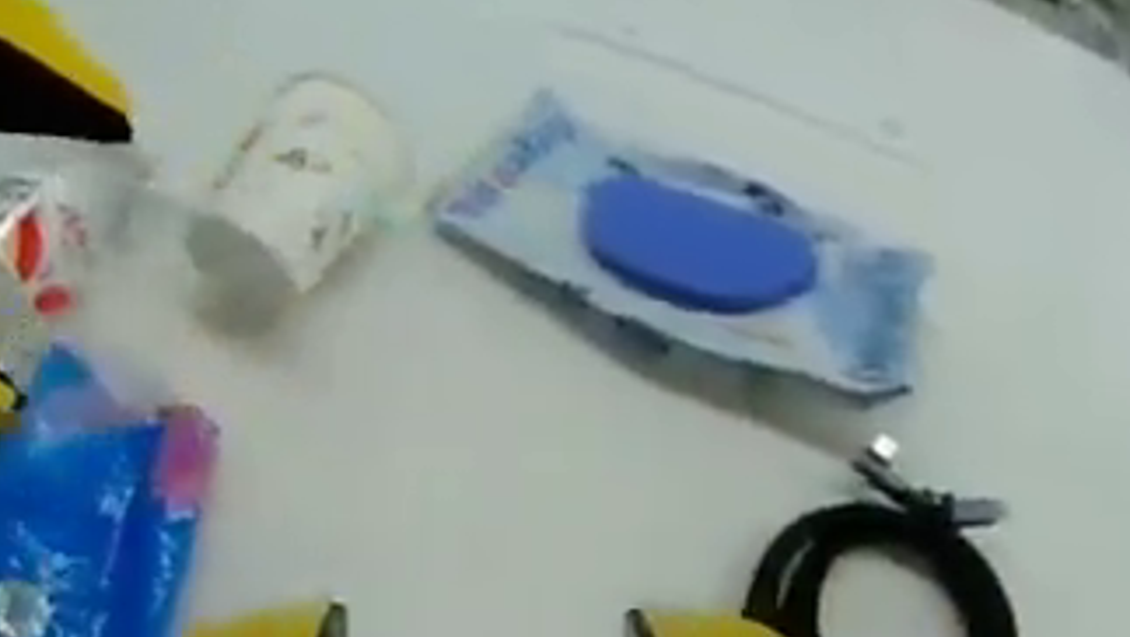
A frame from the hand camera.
- What's the spatial distance between the white paper cup @ 316,169 and the blue snack package @ 29,614, in cm? Format: JSON
- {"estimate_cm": 18.4}
- Guess the length of the white paper cup @ 316,169. [cm] Format: JSON
- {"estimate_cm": 9.8}
- Compare the depth of the blue snack package @ 29,614 and the white paper cup @ 316,169; which is closer to the camera? Format: JSON
- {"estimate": "blue snack package"}
